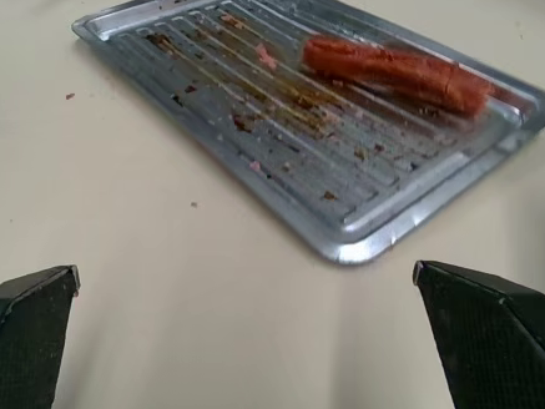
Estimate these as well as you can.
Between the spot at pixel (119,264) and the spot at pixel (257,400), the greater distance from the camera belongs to the spot at pixel (119,264).
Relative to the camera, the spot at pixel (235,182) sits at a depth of 8.7 inches.
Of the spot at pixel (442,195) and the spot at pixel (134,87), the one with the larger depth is the spot at pixel (134,87).
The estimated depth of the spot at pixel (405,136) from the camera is 9.5 inches.
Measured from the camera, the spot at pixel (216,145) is 9.0 inches away.
